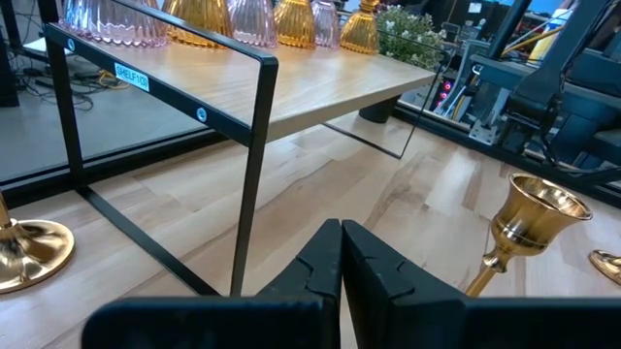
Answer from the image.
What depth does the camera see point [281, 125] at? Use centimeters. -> It's about 17.7 centimeters away.
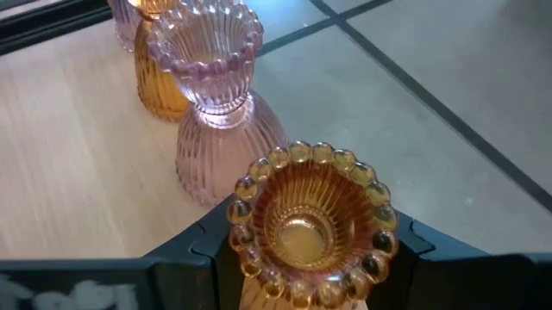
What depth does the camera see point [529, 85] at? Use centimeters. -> It's about 150.9 centimeters away.
